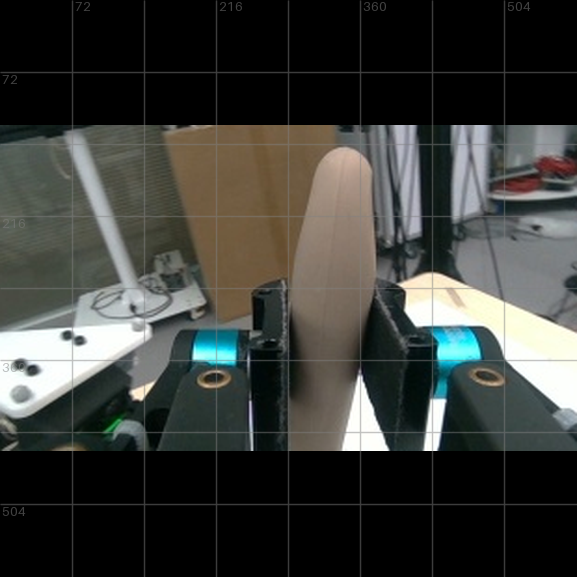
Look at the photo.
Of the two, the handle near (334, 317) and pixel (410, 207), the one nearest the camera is the handle near (334, 317).
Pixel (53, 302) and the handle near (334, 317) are 2.7 meters apart.
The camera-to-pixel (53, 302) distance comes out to 2.4 meters.
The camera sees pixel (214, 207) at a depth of 1.8 meters.
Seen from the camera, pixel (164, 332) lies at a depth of 2.0 meters.
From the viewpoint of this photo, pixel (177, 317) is 2.1 meters away.
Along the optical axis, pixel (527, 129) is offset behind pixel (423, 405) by 2.6 meters.
